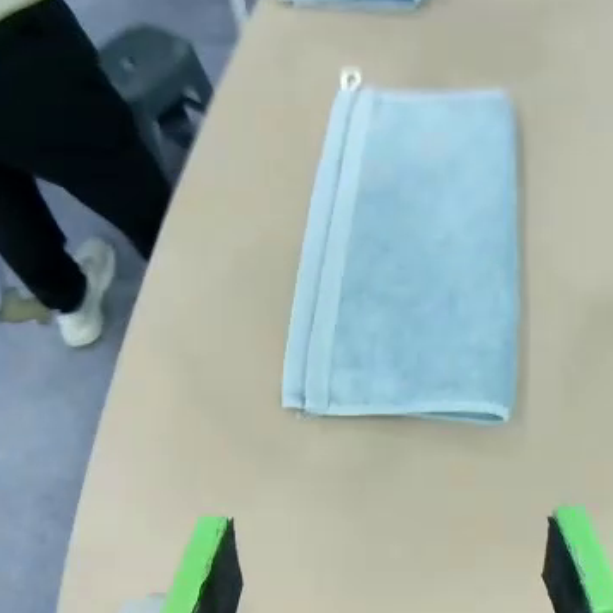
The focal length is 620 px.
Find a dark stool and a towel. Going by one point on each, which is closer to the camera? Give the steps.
Dark stool: pixel (150, 64), depth ≈ 124.4 cm
Towel: pixel (406, 292), depth ≈ 50.2 cm
Comparison: 50.2 < 124.4
Closer to the camera: towel
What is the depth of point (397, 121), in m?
0.579
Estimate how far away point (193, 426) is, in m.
0.461
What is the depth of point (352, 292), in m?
0.502
